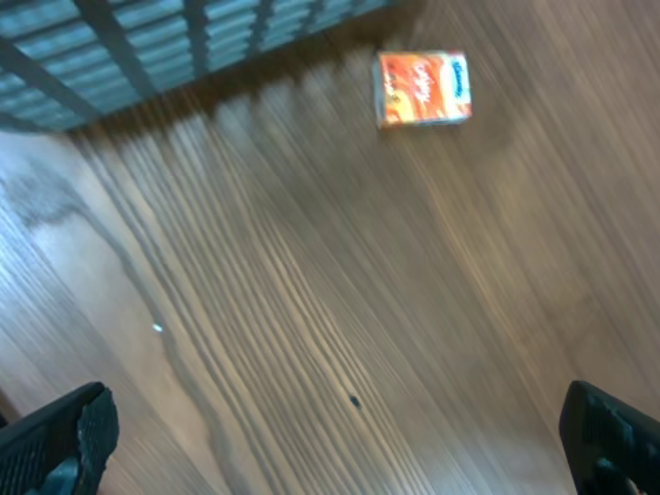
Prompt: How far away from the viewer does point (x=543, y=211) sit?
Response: 15.8 inches

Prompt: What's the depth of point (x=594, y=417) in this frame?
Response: 3.2 inches

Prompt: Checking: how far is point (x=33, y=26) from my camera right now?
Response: 5.9 inches

